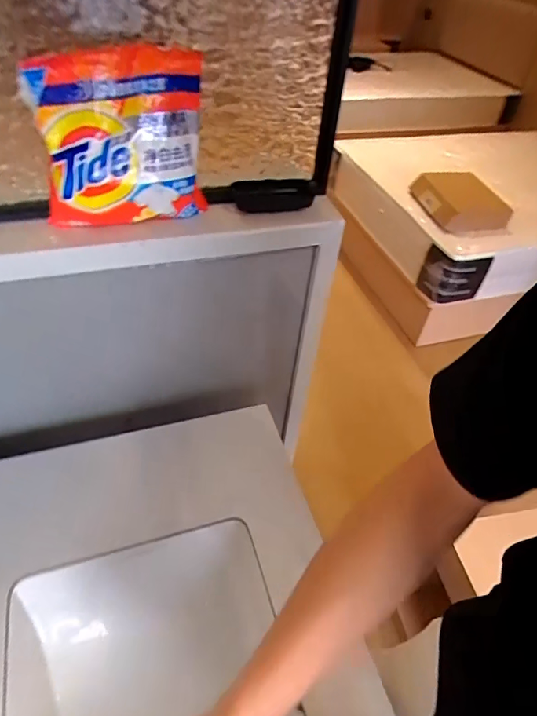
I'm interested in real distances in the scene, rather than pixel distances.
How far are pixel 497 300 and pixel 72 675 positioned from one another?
1926 millimetres

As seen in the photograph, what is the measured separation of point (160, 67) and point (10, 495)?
528 mm

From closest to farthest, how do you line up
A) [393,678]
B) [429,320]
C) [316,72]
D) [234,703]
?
[234,703], [316,72], [393,678], [429,320]

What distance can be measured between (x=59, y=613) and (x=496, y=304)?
1916mm

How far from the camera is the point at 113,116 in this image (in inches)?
18.81

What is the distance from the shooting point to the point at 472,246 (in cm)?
172.6

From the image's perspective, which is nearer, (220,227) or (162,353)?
(220,227)

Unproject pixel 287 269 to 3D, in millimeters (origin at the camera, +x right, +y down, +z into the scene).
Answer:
(28, -129, 671)

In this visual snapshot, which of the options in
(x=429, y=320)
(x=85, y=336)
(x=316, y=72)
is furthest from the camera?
(x=429, y=320)

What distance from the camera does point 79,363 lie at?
710 mm

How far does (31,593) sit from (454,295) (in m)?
1.71

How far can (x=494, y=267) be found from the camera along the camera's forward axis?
68.08 inches

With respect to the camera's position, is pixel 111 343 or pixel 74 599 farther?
pixel 111 343

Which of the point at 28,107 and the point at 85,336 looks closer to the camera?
the point at 28,107

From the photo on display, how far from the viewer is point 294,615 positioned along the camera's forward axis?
1.239 ft

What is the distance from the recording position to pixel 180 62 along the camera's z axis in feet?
1.58

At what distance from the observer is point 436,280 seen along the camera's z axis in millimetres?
1813

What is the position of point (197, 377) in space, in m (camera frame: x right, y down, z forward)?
(-0.125, 0.034, 0.809)

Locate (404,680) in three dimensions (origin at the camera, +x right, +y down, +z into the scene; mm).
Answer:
(169, 399, 568)

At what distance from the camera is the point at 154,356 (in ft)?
2.43

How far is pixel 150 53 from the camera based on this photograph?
18.45 inches

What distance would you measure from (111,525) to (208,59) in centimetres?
56.4

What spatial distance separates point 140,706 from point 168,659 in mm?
55
